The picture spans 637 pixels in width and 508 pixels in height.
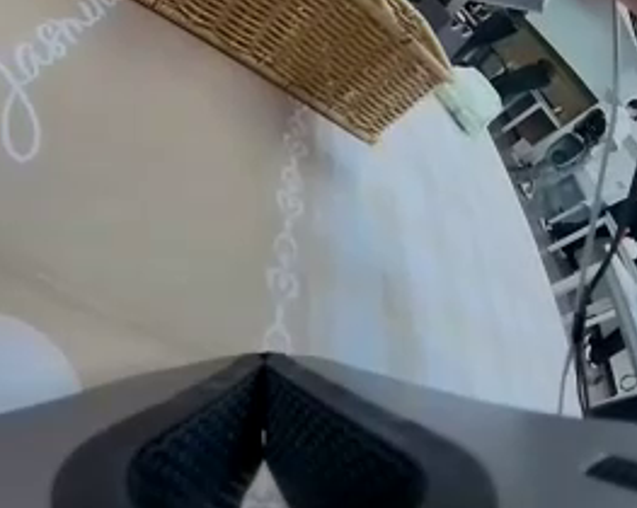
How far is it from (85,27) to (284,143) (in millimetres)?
140

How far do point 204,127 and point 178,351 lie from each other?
4.73 inches

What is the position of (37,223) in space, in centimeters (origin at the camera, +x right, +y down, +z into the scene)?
(-10.1, -0.7, 10.9)

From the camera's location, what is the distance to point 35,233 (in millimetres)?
108

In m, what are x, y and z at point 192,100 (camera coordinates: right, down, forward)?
(-0.071, -0.086, 0.186)

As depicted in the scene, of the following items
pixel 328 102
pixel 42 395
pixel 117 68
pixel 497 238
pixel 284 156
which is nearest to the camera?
pixel 42 395

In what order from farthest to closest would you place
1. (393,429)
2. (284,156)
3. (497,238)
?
(497,238) > (284,156) > (393,429)

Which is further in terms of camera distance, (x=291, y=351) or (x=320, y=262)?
(x=320, y=262)

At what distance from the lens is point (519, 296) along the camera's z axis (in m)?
0.410

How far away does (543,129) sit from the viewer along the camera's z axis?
187.44 inches

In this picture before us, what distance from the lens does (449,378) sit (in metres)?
0.249

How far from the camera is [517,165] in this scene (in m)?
4.665

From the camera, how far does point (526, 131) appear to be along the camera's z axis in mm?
4933

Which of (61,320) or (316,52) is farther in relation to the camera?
(316,52)

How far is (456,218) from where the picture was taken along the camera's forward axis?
1.220ft

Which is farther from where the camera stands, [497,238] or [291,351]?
[497,238]

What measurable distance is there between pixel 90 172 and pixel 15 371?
0.082 m

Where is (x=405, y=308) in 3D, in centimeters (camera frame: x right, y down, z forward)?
(5.8, 3.7, 24.6)

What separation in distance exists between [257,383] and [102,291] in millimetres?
66

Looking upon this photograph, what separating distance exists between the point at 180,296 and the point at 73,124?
0.293ft

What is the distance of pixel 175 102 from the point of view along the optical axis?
6.96 inches

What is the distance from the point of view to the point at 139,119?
0.156 meters

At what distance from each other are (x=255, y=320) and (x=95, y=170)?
95 mm
